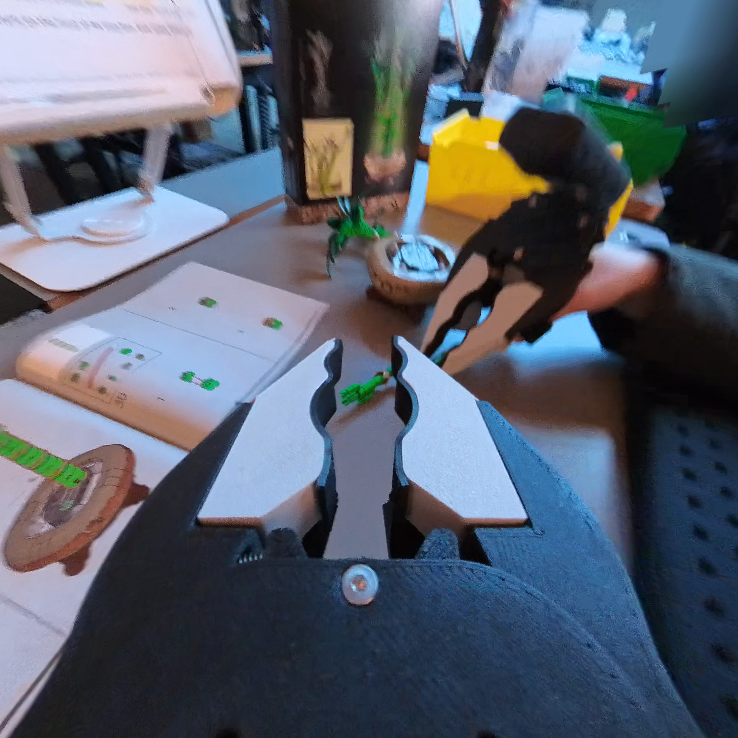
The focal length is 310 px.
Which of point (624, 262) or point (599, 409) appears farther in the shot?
point (599, 409)

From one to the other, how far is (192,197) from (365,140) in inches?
10.65

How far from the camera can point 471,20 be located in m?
1.018

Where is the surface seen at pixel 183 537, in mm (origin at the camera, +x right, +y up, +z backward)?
(-36, -33, -61)

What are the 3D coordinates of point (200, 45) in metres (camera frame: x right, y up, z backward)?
(-0.171, 0.328, -0.314)

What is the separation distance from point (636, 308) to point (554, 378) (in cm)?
8.5

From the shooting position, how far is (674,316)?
0.253 m

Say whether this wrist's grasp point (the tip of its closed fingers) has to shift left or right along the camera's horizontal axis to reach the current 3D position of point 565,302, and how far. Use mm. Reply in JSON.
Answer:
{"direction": "right", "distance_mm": 137}

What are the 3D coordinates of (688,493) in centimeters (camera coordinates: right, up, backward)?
(21.8, -8.5, -21.1)

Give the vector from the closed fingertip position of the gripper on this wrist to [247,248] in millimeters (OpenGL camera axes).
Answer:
(-153, 137, -239)

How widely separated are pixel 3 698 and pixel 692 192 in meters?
1.283

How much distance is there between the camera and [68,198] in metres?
1.479

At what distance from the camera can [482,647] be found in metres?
0.043

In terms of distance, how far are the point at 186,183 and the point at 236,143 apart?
2.657 meters

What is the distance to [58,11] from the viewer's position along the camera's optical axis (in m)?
0.233

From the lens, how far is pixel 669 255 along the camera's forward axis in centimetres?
25.0

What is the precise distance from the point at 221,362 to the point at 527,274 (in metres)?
0.250

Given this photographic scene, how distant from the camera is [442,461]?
7.5 centimetres

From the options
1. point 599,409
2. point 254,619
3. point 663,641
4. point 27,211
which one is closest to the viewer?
point 254,619

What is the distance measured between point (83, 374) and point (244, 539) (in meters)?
0.251

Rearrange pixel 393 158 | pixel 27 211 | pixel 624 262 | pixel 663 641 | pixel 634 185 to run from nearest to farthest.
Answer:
1. pixel 663 641
2. pixel 624 262
3. pixel 27 211
4. pixel 393 158
5. pixel 634 185

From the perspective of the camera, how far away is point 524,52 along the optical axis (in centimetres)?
110.8

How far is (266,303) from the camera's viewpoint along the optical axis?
0.326 m

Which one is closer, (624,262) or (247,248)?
(624,262)

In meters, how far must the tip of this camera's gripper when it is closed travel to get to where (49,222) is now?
0.467

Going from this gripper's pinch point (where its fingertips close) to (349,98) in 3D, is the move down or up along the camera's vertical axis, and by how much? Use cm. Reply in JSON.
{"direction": "up", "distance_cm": 30.6}

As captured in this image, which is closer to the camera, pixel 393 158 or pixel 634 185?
pixel 393 158
